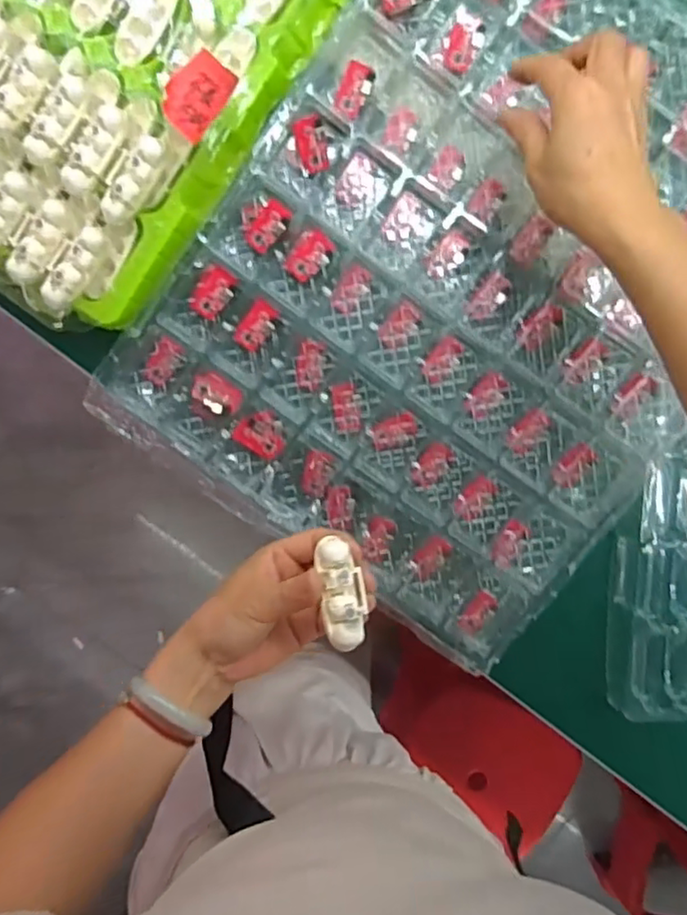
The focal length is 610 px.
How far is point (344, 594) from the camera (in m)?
0.35
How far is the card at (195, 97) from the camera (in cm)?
39.7
